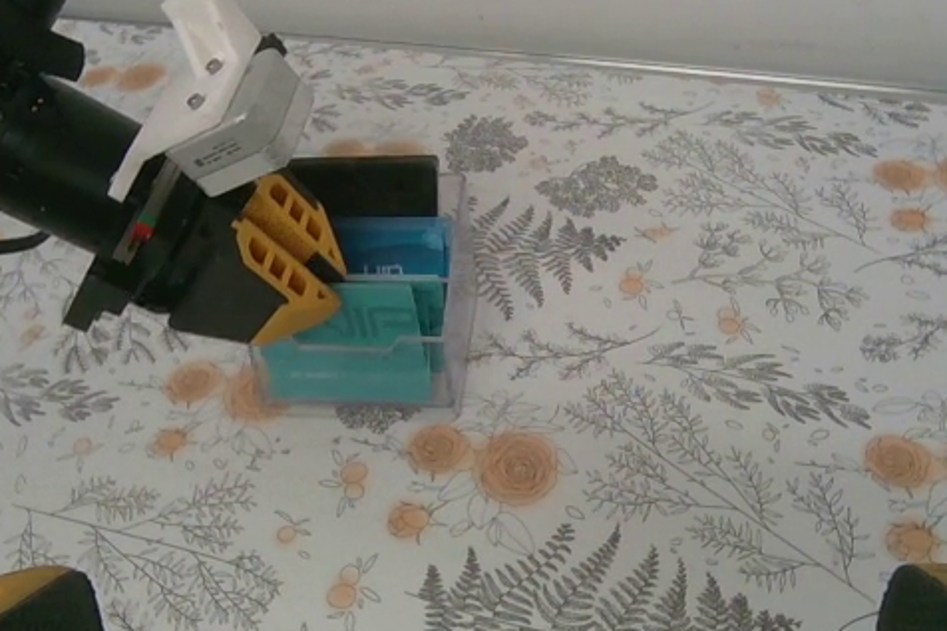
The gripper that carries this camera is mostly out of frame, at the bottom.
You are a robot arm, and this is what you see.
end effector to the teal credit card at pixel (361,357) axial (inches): 10.8
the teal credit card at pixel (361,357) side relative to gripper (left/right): left
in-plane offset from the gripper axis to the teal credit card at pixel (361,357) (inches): left 2.5, down 4.6
